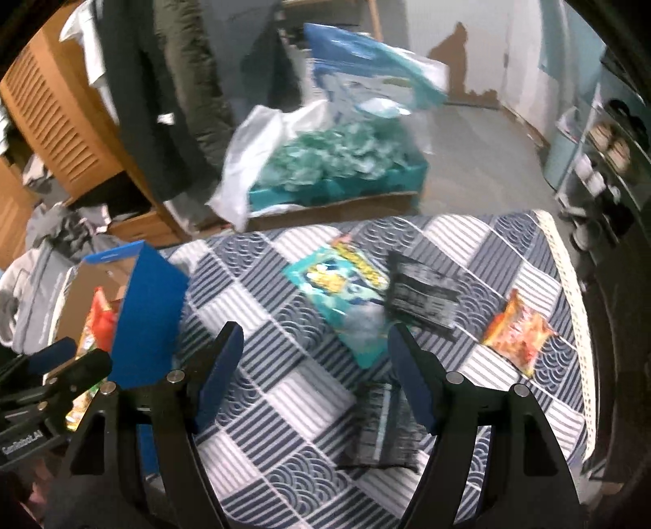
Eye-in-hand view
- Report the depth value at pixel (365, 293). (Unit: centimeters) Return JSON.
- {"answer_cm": 29.1}
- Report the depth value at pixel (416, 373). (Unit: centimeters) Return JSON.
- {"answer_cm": 8.0}
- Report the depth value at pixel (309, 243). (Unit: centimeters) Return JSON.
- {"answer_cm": 34.4}
